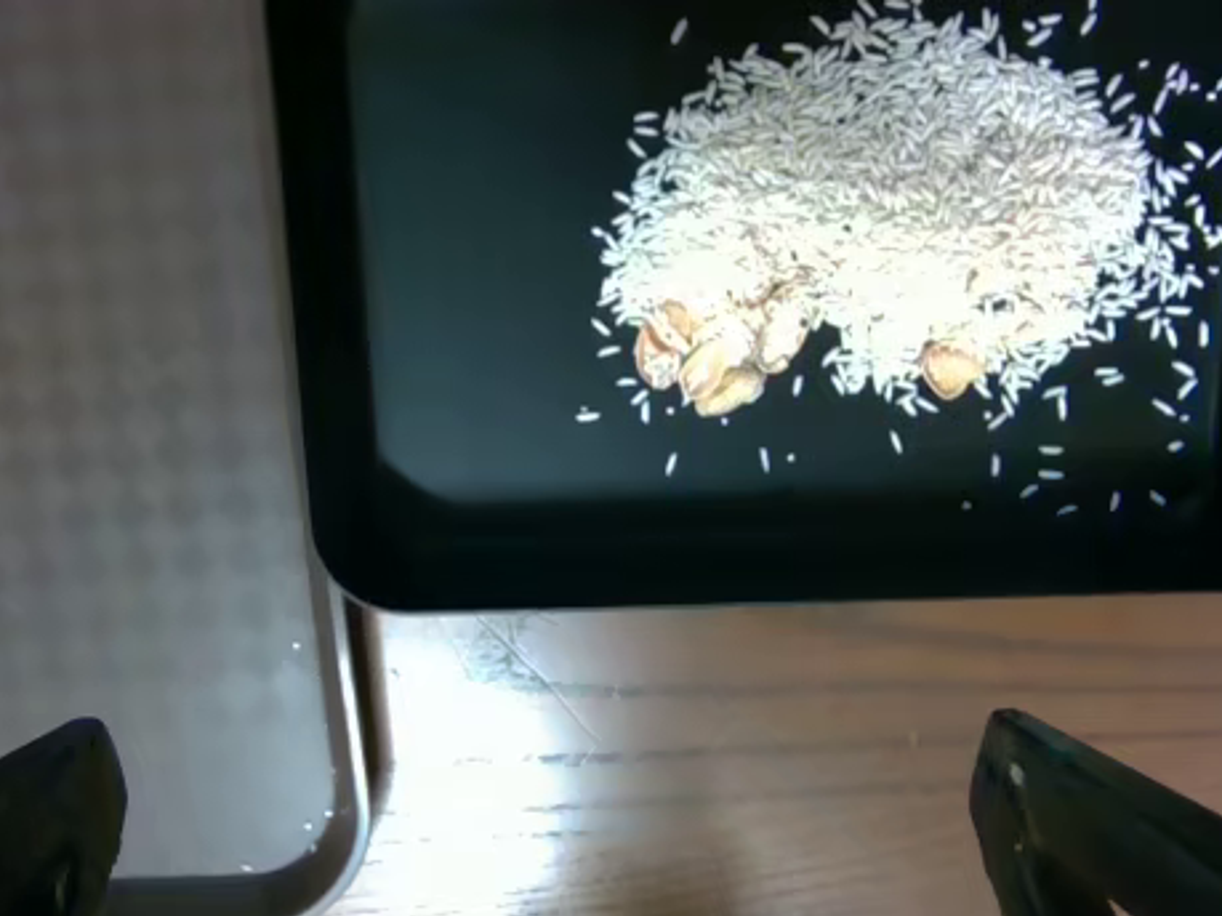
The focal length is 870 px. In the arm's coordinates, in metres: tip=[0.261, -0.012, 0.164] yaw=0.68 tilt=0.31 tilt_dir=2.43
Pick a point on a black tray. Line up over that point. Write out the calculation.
Black tray: at (485, 531)
Spot straight below the gripper: (564, 517)
Error right in the image ≈ -0.024 m
Error up in the image ≈ -0.005 m
Image right, in the arm's axes = (cos(yaw), sin(yaw)) = (cos(0.68), sin(0.68)) = (0.778, 0.629)
Image up, in the arm's axes = (-sin(yaw), cos(yaw)) = (-0.629, 0.778)
Move = error right × image right + error up × image up = -0.024 × (0.778, 0.629) + (-0.005) × (-0.629, 0.778) = (-0.016, -0.019) m
Target = tip + move = (0.261, -0.012) + (-0.016, -0.019) = (0.245, -0.031) m
Length of the move = √((-0.016)² + (-0.019)²) = 0.025 m
Lined up before the move (within 0.02 m)? 0.025 ≥ 0.02, so no
